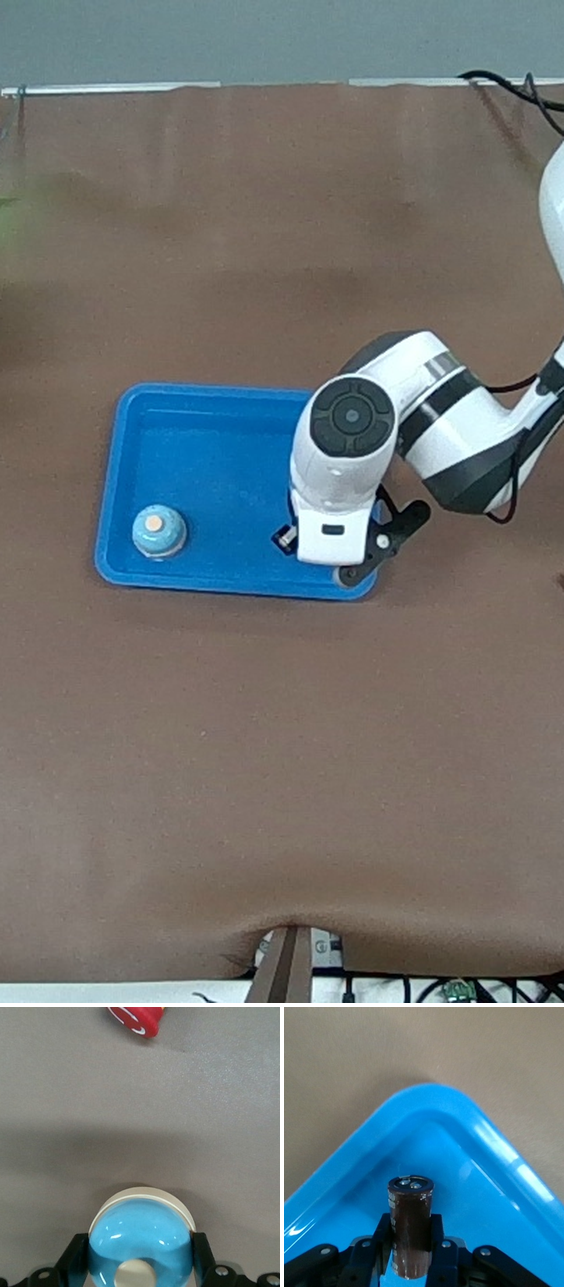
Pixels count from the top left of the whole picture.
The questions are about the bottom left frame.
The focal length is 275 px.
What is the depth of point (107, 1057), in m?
0.175
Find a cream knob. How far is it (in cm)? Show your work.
Location: (138, 1261)
Edge pixels: (114, 1279), (155, 1279)
Apparent size = 155 − 114 = 41 px
Actual size ≈ 1.9 cm
Distance = focal length × actual size / apparent size = 275 × 1.9 / 41 = 12.7 cm
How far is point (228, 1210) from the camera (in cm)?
18.7
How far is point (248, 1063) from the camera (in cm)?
17.3
